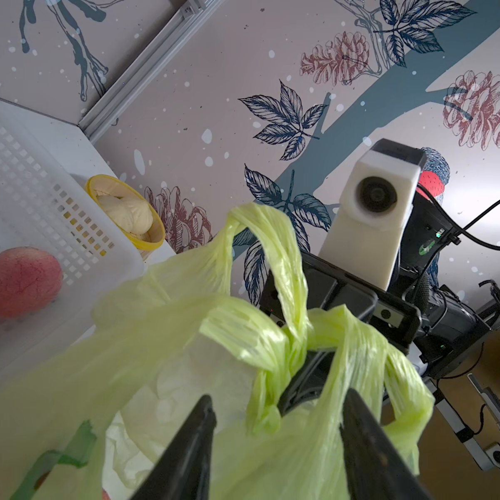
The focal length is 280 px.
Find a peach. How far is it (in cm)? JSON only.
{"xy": [22, 280], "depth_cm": 28.4}
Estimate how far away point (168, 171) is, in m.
0.775
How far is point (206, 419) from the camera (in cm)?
8.2
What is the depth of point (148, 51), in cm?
71.6
